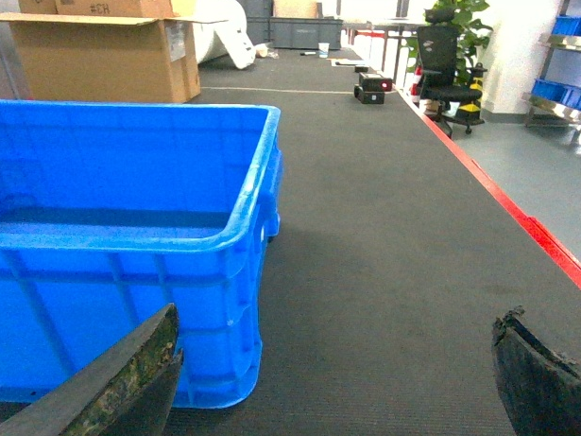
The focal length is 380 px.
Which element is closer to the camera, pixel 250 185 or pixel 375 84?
pixel 250 185

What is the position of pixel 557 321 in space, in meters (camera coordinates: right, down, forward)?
(0.288, 0.111, 0.394)

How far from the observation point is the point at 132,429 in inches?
2.90

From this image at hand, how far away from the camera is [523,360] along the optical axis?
0.08 m

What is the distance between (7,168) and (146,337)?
604 millimetres

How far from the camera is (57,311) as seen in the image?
0.824 feet

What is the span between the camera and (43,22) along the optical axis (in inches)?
40.68

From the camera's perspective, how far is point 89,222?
0.55 meters

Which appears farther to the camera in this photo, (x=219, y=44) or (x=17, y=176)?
(x=219, y=44)

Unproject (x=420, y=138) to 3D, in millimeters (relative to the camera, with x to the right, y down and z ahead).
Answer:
(334, -203, 963)

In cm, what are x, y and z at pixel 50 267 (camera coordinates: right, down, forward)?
(-14.6, 3.0, 23.3)

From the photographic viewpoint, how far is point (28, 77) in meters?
1.16

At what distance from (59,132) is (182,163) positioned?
168 mm

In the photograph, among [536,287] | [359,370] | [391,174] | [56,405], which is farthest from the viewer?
[391,174]

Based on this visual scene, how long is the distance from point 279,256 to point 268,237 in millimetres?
40

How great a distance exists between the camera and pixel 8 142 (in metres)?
0.53

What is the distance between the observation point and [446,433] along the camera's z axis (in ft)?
0.94

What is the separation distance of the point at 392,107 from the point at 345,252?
0.88 m

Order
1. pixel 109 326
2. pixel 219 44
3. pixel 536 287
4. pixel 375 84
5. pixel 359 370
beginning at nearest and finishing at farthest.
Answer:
1. pixel 109 326
2. pixel 359 370
3. pixel 536 287
4. pixel 375 84
5. pixel 219 44

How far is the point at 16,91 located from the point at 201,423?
1389 millimetres

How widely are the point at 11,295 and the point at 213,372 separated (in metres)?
0.14

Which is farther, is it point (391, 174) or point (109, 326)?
point (391, 174)

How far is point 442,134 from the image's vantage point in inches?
39.55
